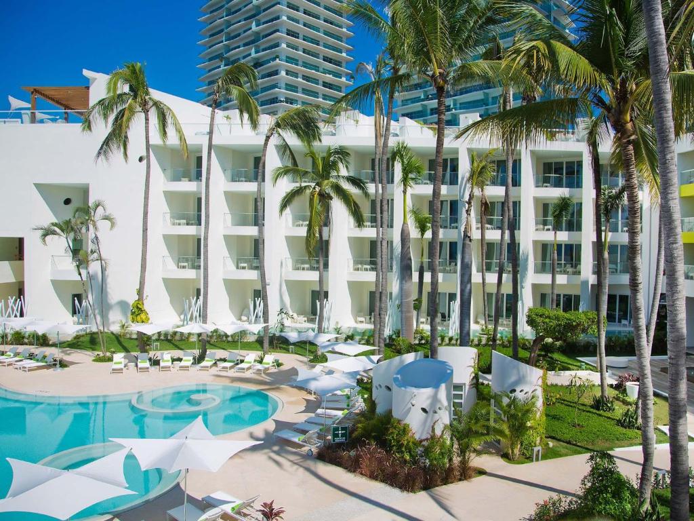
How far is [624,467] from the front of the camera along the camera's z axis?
12070mm

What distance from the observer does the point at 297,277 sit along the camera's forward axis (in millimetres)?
30531

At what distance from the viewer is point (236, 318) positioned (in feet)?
108

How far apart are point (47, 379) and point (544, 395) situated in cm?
1749

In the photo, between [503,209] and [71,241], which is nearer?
[503,209]

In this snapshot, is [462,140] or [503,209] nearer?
[503,209]

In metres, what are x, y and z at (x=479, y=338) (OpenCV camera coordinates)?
(6.35, 3.72, 25.70)

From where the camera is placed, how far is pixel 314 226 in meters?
23.8

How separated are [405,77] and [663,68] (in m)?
9.44

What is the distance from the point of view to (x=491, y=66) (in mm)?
14633

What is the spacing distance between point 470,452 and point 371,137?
21.3 m

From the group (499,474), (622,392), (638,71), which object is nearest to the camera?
(638,71)

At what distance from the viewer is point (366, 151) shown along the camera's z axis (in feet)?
103

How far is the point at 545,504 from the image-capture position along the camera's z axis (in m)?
9.48

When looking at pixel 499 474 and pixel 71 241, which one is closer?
pixel 499 474

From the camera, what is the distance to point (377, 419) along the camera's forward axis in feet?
41.9

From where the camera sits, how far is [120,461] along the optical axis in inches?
338

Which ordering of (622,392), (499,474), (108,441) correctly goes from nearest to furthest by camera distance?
(499,474) < (108,441) < (622,392)

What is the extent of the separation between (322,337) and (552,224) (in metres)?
15.3

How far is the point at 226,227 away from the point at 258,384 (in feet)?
46.6

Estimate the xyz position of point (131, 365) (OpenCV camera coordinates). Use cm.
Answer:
(-901, 438, 2244)

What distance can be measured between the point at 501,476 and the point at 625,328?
20.7 meters

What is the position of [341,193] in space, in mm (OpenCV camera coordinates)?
(-225, -2989, 23766)
